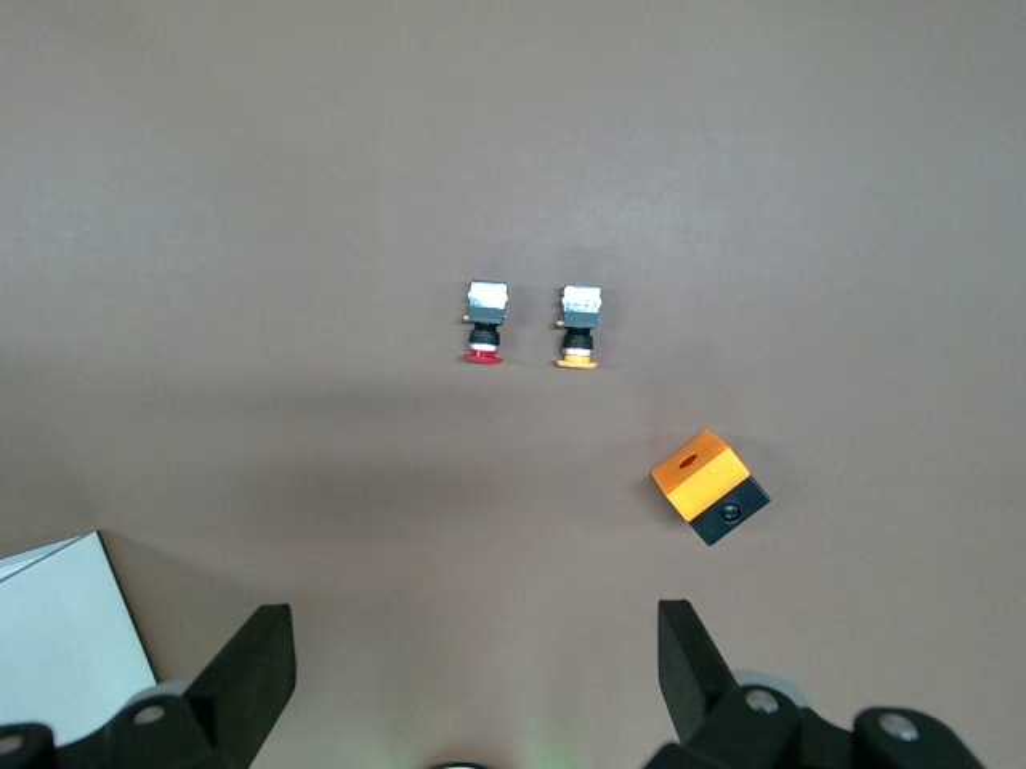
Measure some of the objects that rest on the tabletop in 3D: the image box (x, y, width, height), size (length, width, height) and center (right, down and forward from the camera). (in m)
1. yellow and black block: [652, 431, 118, 114], [0.074, 0.072, 0.077], [0.182, 0.092, 0.589] m

